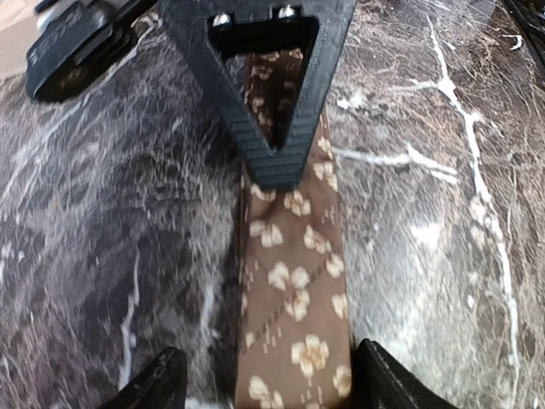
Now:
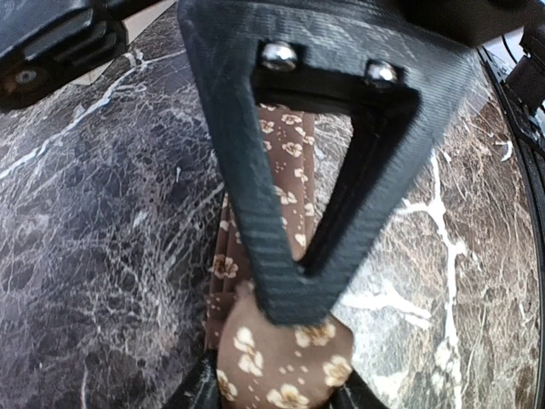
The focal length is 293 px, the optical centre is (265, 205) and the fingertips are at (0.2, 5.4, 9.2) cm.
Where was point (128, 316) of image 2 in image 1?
[173, 199]
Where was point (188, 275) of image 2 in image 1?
[223, 156]
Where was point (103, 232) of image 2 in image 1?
[147, 141]
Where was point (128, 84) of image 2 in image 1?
[150, 39]
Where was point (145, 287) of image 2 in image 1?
[186, 173]
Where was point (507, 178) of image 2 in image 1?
[519, 63]
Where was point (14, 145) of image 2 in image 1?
[60, 107]
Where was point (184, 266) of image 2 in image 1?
[219, 149]
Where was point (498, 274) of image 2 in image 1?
[523, 142]
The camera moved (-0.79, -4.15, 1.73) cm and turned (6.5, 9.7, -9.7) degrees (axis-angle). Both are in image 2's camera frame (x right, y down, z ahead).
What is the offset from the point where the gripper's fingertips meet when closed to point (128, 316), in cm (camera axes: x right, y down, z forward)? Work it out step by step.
Match in image 1: (173, 199)
Lens distortion: too large to triangulate
Estimated depth: about 10.1 cm
Right of the camera: about -5.4 cm
Down from the camera: about 4.4 cm
From the fingertips = (right, down, depth) - fingertips = (-5.4, 4.4, 10.1) - (0.2, 5.4, 9.2) = (-5.6, -1.0, 0.9) cm
Would closing now pinch that exact spot? no
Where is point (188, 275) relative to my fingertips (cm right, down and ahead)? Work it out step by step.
Match in image 1: (223, 156)
Lens distortion: small
Corrected for the turn = (223, 156) rotated by (-6.5, -9.7, 9.7) degrees = (178, 178)
Disparity in y = 178 - 275 = -97 px
Pixels from centre = 178 - 205 = -27 px
Depth = (focal length * move down - pixels from centre * move ahead) / disparity = (293 * (-4.15) - (-27) * 1.73) / (-97) = (-1215.95 - (-46.71)) / (-97) = -1169.24 / (-97) = 12.1 cm
Right of the camera: about -3.3 cm
Down from the camera: about 3.0 cm
From the fingertips = (right, down, depth) - fingertips = (-3.3, 3.0, 12.1) - (0.2, 5.4, 9.2) = (-3.5, -2.4, 2.9) cm
Would closing now pinch that exact spot? no
